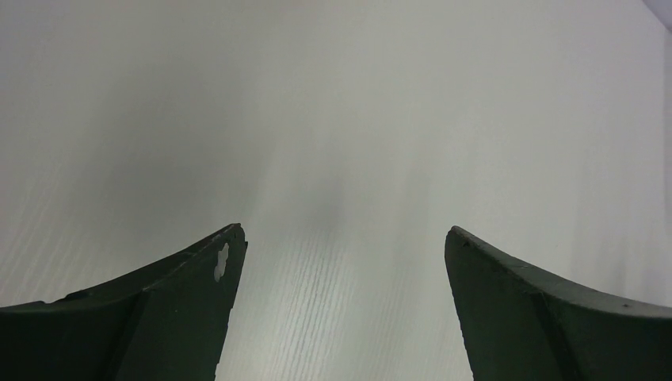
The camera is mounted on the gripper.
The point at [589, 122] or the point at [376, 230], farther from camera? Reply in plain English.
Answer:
Ranking the point at [589, 122] and the point at [376, 230] by depth, the farther comes out as the point at [589, 122].
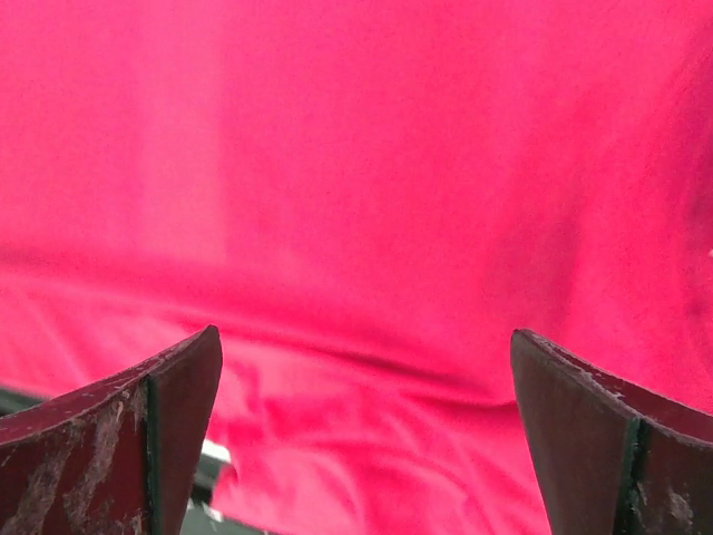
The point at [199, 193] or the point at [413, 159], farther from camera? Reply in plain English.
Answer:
Ranking the point at [199, 193] and the point at [413, 159] by depth, the farther comes out as the point at [199, 193].
